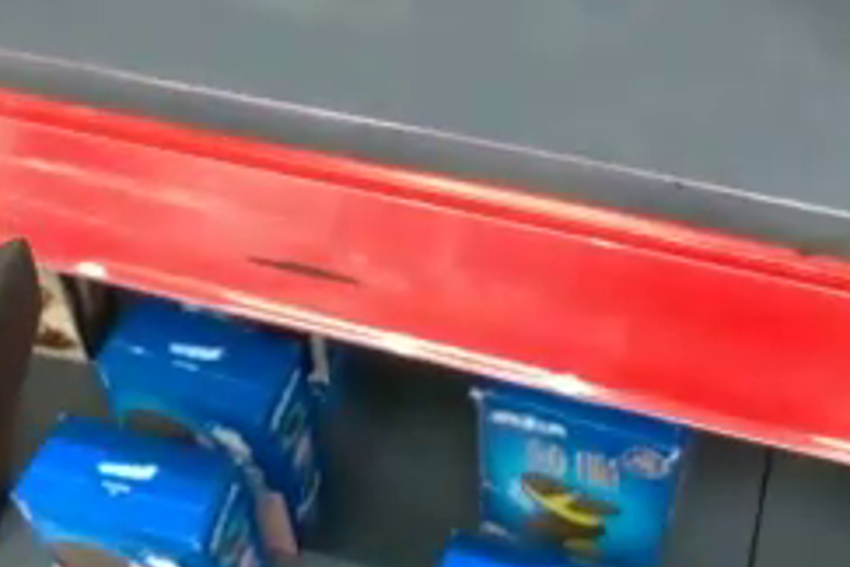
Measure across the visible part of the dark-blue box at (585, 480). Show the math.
Physical span ≈ 9.7 cm
Edges: (480, 455), (674, 501)
Span in pixels = √((674 − 480)² + (501 − 455)²) = 199 px
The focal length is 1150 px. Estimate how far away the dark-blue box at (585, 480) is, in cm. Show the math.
Distance = focal length × physical span / span in pixels = 1150 × 9.7 / 199 = 56.1 cm
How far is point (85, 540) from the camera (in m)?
0.558
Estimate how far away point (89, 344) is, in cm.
72.1
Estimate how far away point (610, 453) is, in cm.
54.6
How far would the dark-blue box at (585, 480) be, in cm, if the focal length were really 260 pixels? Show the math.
Distance = focal length × physical span / span in pixels = 260 × 9.7 / 199 = 12.7 cm
